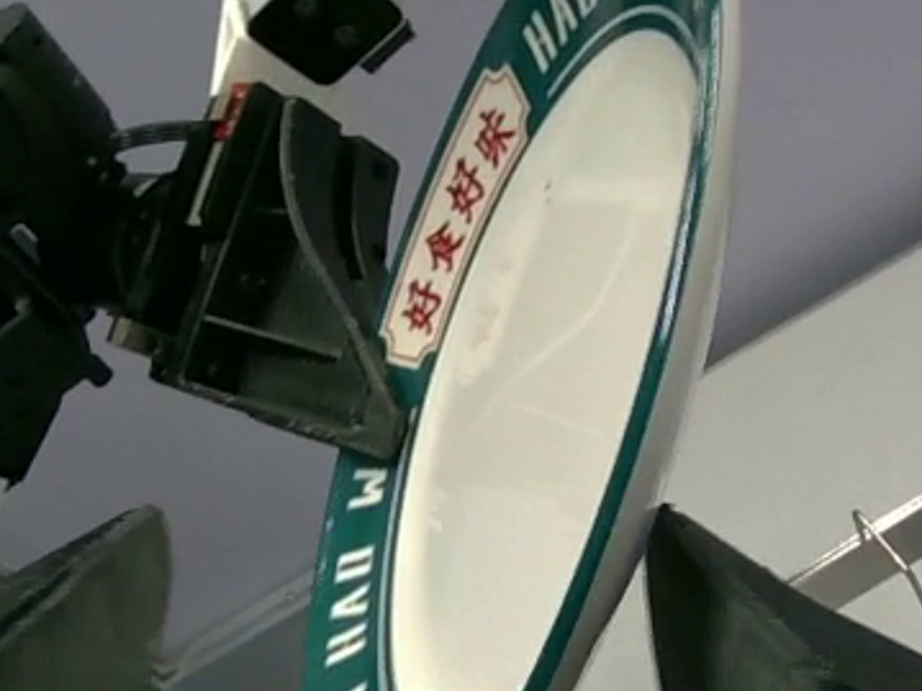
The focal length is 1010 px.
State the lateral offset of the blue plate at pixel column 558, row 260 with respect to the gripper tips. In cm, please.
right by 3.0
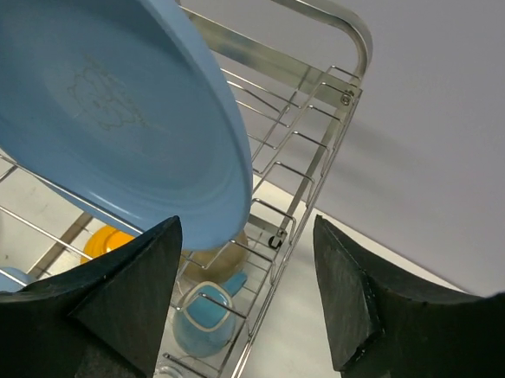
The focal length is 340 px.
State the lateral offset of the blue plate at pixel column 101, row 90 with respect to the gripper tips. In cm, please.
left by 7.4
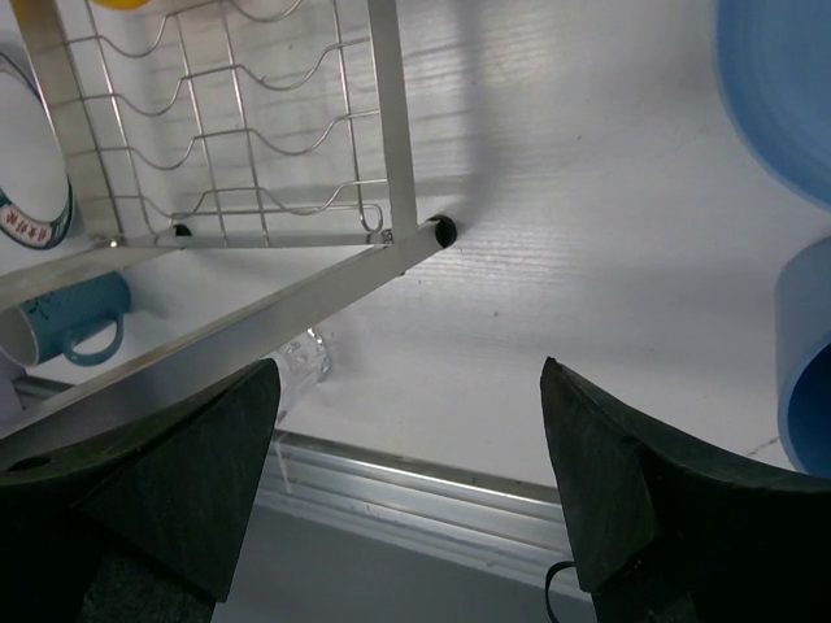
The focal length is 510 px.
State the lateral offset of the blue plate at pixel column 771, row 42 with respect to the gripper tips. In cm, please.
right by 16.2
